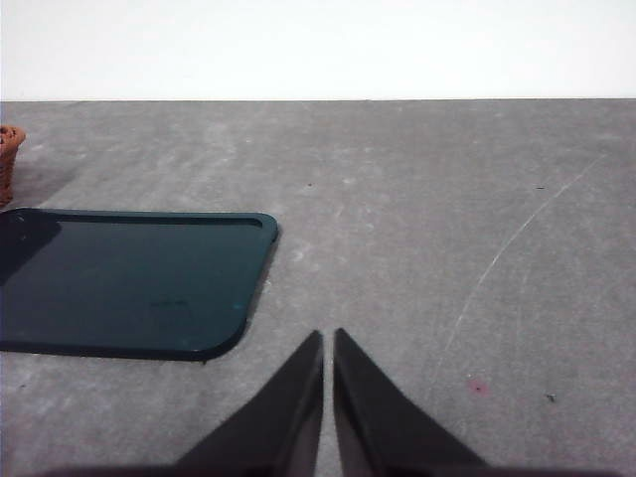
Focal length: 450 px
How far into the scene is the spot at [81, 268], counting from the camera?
roughly 0.350 m

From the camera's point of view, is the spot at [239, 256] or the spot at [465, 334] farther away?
the spot at [239, 256]

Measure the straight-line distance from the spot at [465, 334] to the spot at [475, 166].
roughly 0.254 m

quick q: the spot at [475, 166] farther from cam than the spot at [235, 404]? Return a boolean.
true

